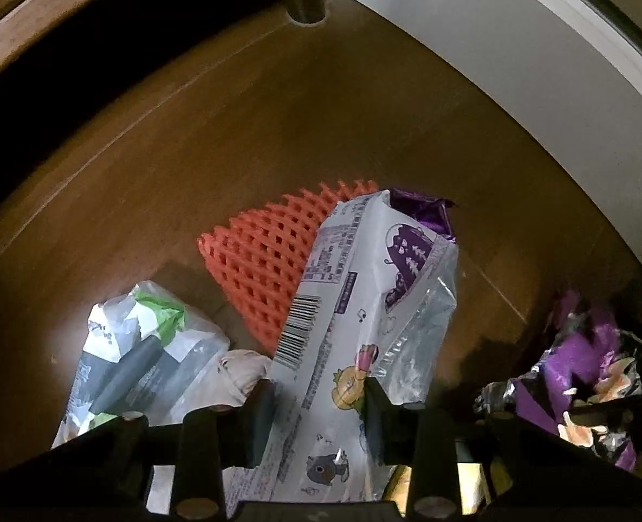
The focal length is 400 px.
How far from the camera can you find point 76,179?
0.224m

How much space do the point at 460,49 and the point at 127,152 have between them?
23.7 centimetres

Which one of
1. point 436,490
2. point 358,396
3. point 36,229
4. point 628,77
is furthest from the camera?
point 36,229

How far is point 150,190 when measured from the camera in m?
0.224

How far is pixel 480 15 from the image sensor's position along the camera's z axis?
0.222 m

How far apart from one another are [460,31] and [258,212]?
7.51 inches

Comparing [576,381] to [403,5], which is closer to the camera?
[576,381]

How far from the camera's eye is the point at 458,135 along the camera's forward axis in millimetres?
250

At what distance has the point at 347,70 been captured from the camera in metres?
0.253

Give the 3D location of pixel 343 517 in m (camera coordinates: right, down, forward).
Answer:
(0.004, 0.041, 0.055)

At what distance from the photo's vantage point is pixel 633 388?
0.196 m

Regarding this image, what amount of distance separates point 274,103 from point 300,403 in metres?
0.187

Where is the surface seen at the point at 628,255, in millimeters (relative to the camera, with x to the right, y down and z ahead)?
(234, -9, 243)

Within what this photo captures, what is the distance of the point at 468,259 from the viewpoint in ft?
0.762

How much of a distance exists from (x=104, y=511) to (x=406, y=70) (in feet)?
0.943

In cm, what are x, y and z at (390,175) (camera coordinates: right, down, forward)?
(4.2, -5.2, 23.7)

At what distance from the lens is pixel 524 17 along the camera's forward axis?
0.652 ft

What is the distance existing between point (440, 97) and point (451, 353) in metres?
0.170

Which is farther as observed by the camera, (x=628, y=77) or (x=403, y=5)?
(x=403, y=5)

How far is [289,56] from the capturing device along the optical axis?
0.828 feet

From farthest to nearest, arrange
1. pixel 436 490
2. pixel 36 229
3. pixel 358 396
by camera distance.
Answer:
1. pixel 36 229
2. pixel 358 396
3. pixel 436 490

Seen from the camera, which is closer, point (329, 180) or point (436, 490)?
point (436, 490)

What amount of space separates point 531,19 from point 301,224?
197 mm
